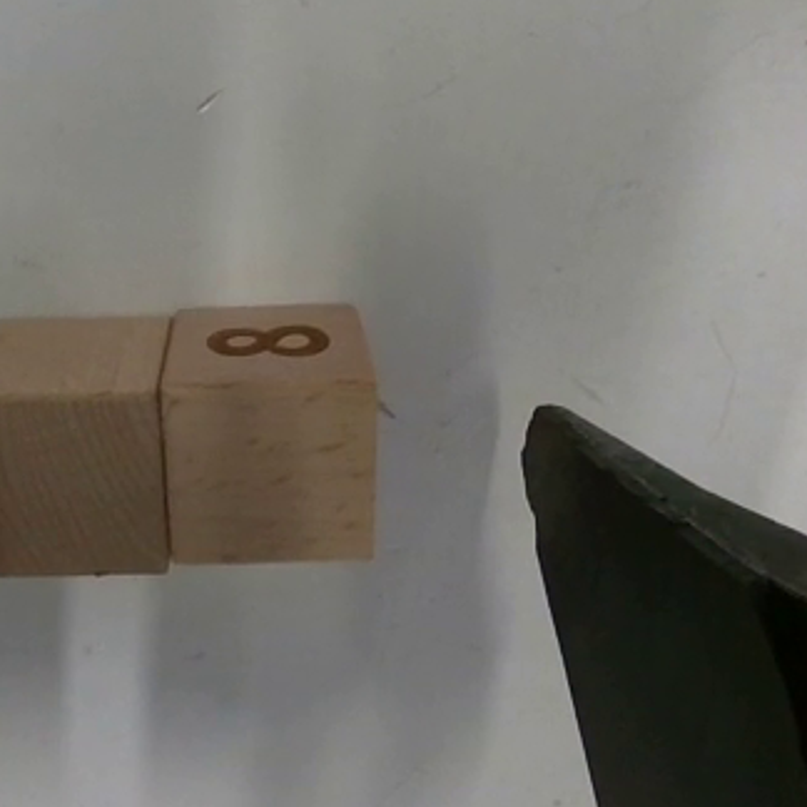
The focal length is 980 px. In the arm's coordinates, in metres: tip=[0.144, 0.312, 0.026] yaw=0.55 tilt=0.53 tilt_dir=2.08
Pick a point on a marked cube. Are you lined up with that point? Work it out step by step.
Marked cube: pixel (270, 389)
Going straight down, the gripper lands at: (241, 424)
Gap right in the image ≈ 0.004 m
Gap up in the image ≈ 0.013 m
Image right, in the arm's axes = (cos(yaw), sin(yaw)) = (cos(0.55), sin(0.55)) = (0.853, 0.523)
Image up, in the arm's axes = (-sin(yaw), cos(yaw)) = (-0.523, 0.853)
Move = gap right · image right + gap up · image up = 0.004 · (0.853, 0.523) + 0.013 · (-0.523, 0.853) = (-0.003, 0.013) m
New position = tip + move = (0.144, 0.312) + (-0.003, 0.013) = (0.141, 0.325) m
Distance to move = √((-0.003)² + 0.013²) = 0.013 m
Lined up (within 0.02 m)? 0.013 < 0.02, so yes
